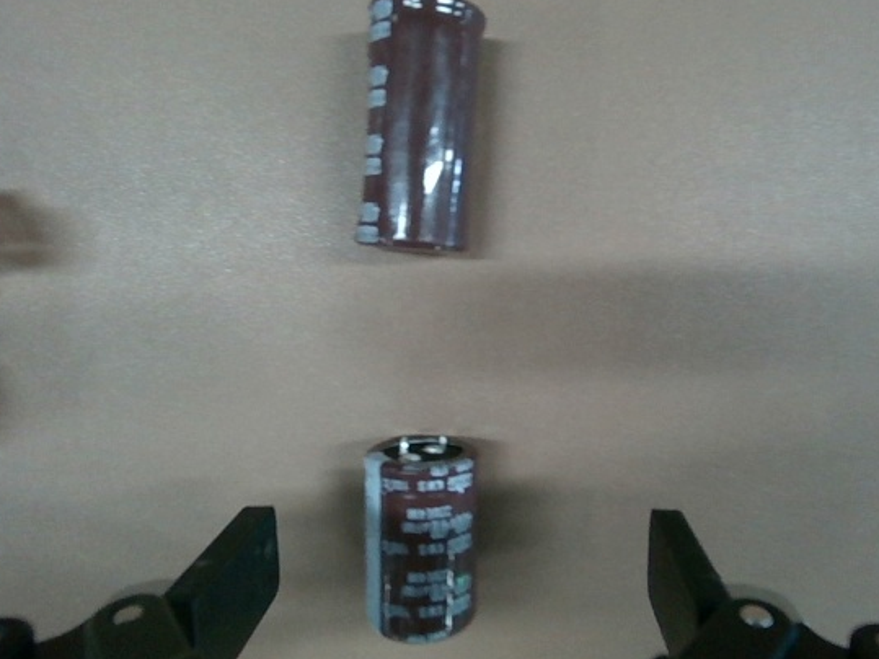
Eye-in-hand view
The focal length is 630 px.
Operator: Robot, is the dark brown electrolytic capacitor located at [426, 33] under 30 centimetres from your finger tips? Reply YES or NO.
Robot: YES
